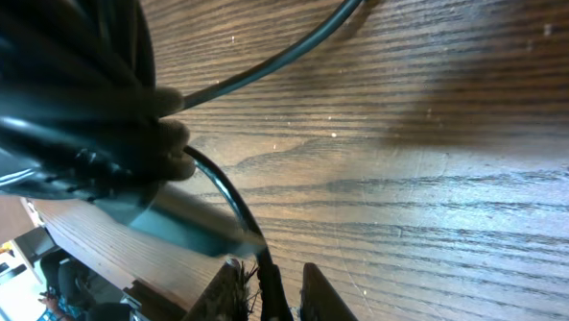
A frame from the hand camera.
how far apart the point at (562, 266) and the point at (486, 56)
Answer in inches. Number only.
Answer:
2.7
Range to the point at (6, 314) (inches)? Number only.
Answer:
105.3
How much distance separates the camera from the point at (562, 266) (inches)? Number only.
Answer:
3.8
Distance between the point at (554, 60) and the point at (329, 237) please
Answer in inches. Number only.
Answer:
4.2
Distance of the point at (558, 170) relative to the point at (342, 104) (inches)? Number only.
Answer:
2.6
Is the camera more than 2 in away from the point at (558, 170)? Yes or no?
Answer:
yes
